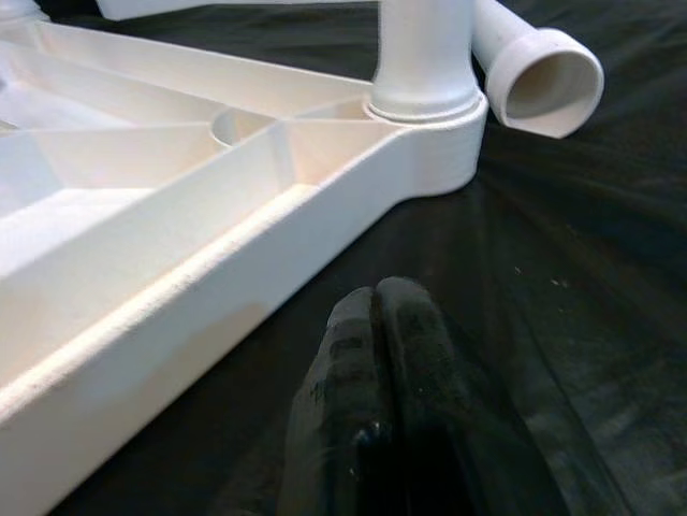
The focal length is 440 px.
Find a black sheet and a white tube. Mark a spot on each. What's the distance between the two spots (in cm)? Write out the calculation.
Black sheet: pixel (554, 258), depth ~ 15.7 cm
White tube: pixel (425, 83), depth ~ 16.5 cm
Offset in the image plane ~ 8.0 cm
Depth offset = 16.5 - 15.7 = 0.8 cm
Distance = sqrt(offset in the image plane**2 + depth offset**2) = sqrt(8.0**2 + 0.8**2) = 8.0 cm
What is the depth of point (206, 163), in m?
0.159
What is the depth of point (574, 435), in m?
0.109
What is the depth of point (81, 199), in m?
0.215
